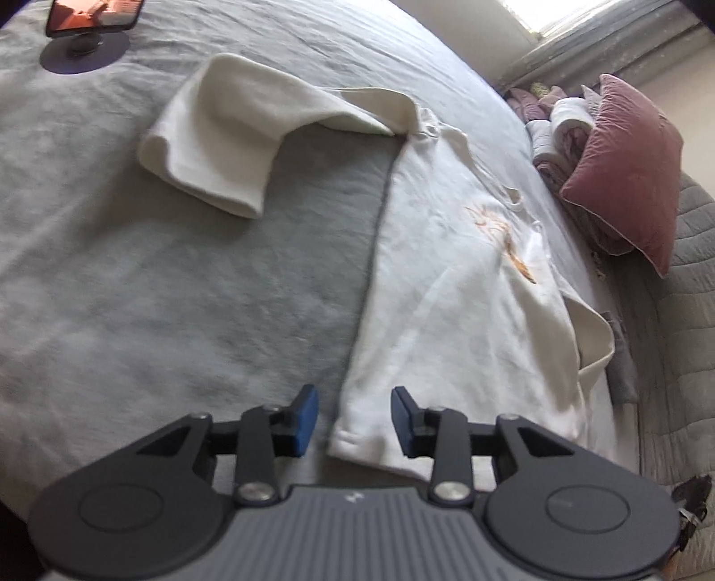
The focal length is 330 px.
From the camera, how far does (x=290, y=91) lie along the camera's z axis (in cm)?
18.5

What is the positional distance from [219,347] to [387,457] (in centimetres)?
9.4

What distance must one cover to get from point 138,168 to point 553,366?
404 millimetres

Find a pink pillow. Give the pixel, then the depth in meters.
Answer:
(626, 178), 0.619 meters

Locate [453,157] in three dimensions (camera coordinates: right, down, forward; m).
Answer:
(0.126, -0.200, 0.381)

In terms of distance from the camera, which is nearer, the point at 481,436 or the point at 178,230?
the point at 481,436

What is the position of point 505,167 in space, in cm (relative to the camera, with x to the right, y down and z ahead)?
(30.3, -29.4, 57.5)

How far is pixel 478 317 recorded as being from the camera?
0.870 ft

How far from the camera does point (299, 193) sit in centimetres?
20.3

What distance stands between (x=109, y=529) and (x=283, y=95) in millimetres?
234

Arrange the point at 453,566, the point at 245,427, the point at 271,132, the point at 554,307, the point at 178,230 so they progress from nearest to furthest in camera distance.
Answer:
the point at 453,566, the point at 245,427, the point at 178,230, the point at 271,132, the point at 554,307

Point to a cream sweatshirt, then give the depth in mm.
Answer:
[468, 291], 266 mm

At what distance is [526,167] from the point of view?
0.727m

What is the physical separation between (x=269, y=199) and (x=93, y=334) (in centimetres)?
12.4

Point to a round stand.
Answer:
(86, 55)

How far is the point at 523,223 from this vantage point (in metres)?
0.470

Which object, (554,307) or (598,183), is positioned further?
(598,183)

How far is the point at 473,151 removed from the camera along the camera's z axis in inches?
18.83

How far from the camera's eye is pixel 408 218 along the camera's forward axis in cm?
25.8

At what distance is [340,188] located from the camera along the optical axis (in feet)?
0.753
